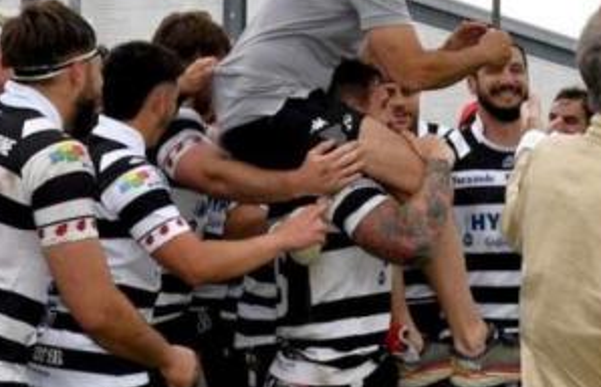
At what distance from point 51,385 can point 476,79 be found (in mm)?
2739

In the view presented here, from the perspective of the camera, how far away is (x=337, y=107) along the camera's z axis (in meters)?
5.25

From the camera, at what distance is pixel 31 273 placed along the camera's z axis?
164 inches

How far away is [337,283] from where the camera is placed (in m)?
5.23

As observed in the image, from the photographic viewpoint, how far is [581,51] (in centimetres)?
355

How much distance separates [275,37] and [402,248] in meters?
0.92

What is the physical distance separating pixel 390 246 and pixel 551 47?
1741 inches

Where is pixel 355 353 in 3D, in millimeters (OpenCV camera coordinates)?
(199, 575, 5179)

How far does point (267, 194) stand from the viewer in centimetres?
520

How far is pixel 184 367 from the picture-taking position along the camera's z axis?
177 inches

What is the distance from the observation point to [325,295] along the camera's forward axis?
5.22 meters

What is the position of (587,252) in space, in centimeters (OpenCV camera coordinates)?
(68, 14, 340)

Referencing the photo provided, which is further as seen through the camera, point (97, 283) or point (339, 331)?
point (339, 331)

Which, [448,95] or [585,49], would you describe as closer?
[585,49]

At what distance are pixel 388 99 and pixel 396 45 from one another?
77 cm

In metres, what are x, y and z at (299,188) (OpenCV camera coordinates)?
(0.00, -0.02, 5.02)

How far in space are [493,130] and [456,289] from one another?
1.64 metres

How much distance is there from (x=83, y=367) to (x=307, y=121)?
1161 mm

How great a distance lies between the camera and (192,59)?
21.2 feet

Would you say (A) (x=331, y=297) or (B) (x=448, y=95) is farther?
(B) (x=448, y=95)

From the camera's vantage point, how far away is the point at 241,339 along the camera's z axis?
6.05 metres

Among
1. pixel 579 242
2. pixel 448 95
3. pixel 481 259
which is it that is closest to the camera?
pixel 579 242

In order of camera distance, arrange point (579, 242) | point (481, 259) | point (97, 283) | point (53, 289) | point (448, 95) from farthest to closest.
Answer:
point (448, 95)
point (481, 259)
point (53, 289)
point (97, 283)
point (579, 242)
